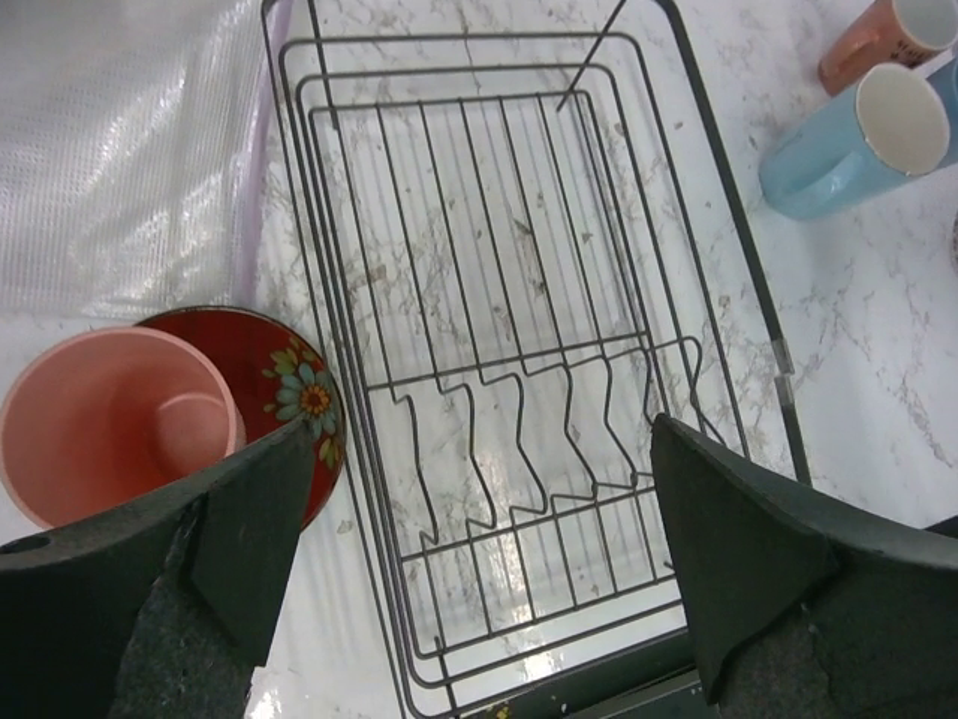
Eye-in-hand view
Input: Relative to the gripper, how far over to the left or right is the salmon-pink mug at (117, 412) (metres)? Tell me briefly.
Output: That's 0.194 meters to the left.
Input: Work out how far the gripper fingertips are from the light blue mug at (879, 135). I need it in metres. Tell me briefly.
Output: Estimated at 0.407 meters.
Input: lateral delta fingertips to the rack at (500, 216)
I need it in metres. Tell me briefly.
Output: Looks like 0.012 meters to the right.
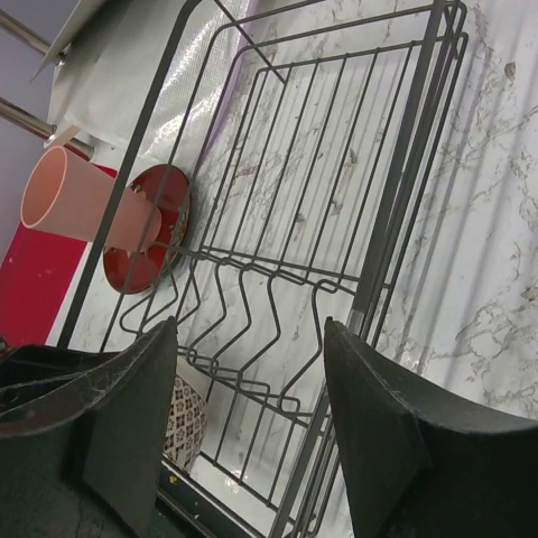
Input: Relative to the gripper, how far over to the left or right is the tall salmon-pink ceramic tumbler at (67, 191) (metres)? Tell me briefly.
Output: That's 0.172 meters to the left.
